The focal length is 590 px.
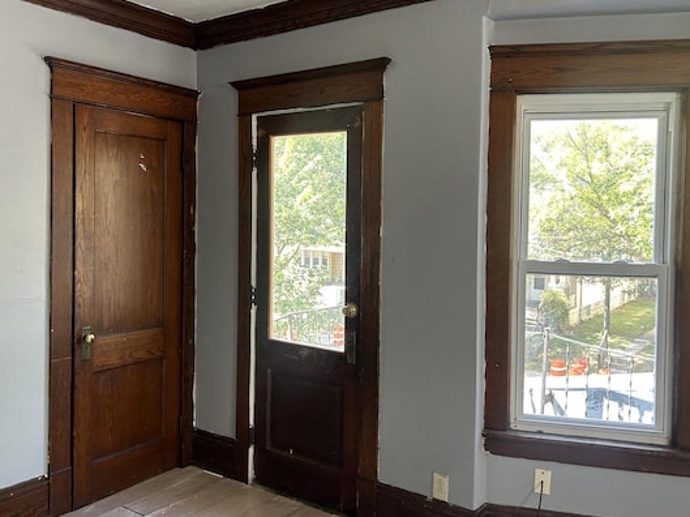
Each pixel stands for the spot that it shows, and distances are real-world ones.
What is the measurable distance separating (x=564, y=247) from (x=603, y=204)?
0.24 m

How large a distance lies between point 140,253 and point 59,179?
22.8 inches

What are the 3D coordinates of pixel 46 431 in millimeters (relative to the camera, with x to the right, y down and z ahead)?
(-1419, 820, 2817)

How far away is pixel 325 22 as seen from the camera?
2.87 metres

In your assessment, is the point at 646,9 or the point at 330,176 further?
the point at 330,176

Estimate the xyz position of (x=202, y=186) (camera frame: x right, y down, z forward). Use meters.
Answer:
(-0.83, -0.42, 3.40)

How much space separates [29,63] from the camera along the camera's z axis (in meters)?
2.66

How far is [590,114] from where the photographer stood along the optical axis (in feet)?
8.24

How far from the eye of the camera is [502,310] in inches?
102

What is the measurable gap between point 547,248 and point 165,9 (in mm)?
2281

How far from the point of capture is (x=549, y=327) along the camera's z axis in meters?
2.62

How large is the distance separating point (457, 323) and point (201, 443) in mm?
1796

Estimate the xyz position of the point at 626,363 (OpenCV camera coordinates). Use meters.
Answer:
(1.21, 0.45, 2.54)

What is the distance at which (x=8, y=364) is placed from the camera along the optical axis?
2659mm

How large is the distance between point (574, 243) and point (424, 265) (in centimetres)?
66

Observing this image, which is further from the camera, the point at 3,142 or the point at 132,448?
the point at 132,448

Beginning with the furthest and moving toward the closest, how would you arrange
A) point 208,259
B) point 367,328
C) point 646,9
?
1. point 208,259
2. point 367,328
3. point 646,9

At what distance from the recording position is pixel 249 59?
3176 mm

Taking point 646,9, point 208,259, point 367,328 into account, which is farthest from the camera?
point 208,259

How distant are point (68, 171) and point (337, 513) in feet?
6.98

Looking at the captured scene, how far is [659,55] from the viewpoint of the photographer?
2.37 metres

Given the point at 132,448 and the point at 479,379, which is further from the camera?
the point at 132,448

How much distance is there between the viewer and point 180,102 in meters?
3.30
